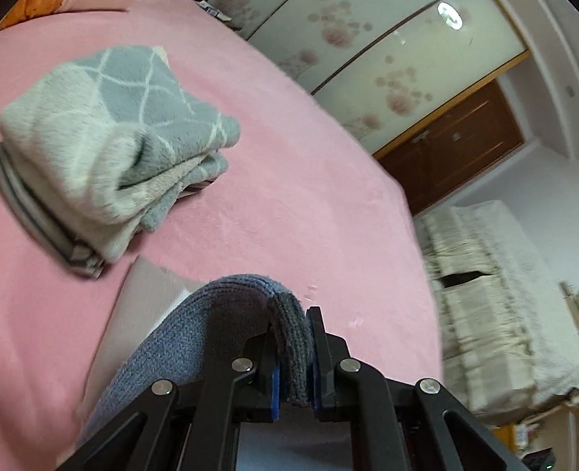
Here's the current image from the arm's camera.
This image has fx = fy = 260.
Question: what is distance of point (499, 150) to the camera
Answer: 214.4cm

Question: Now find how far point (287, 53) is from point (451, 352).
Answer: 222.4cm

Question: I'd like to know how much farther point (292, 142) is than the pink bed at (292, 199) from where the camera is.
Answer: 17.1cm

